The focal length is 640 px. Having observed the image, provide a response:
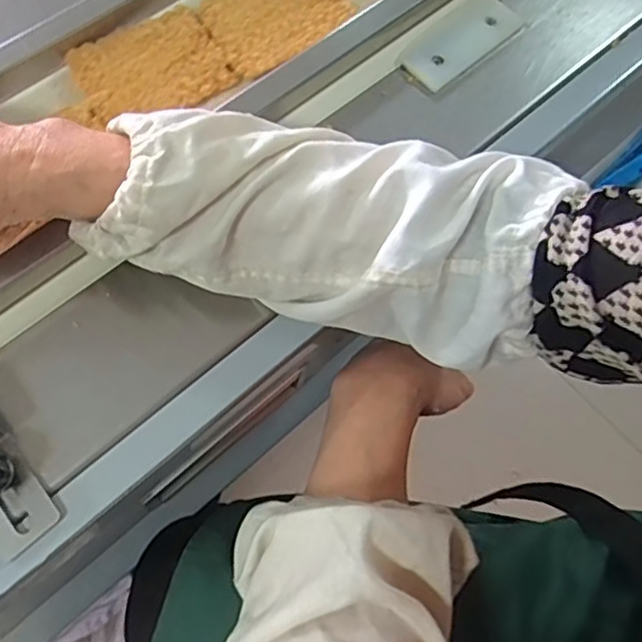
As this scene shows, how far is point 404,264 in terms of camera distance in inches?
10.86

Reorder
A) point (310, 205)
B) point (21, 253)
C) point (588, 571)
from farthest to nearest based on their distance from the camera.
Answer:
1. point (588, 571)
2. point (21, 253)
3. point (310, 205)

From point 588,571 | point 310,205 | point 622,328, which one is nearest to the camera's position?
point 622,328

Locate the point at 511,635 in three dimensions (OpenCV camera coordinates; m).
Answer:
(0.099, 0.166, 0.384)

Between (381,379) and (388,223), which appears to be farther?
(381,379)

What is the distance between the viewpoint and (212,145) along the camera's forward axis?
276 mm

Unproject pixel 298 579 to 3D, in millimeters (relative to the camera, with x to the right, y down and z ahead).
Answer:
(-11, 110, 295)

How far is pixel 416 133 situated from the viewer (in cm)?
39.3

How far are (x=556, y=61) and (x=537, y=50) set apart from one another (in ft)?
0.046

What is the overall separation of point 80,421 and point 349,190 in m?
0.170

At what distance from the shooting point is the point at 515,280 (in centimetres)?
27.9

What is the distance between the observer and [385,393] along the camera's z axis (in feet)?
1.166

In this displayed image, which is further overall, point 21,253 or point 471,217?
point 21,253

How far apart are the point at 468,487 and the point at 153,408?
820mm

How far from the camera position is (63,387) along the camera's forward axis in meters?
0.315

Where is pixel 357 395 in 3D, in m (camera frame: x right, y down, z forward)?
(0.018, 0.039, 0.358)

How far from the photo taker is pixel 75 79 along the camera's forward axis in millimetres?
363

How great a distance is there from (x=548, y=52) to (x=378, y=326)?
23.2 cm

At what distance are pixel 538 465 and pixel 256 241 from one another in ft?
2.820

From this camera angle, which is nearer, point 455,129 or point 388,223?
point 388,223

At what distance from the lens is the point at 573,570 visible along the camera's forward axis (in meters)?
0.389

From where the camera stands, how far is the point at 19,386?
0.311m

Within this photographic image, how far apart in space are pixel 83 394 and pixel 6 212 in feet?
0.319
